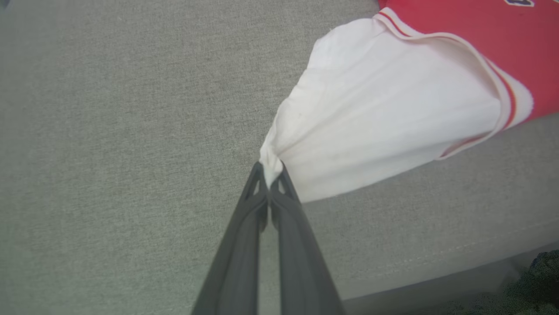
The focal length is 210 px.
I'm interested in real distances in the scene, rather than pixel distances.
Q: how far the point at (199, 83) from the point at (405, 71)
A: Estimated: 159 mm.
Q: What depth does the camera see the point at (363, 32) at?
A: 169 mm, roughly.
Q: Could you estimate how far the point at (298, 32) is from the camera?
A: Around 177 mm.
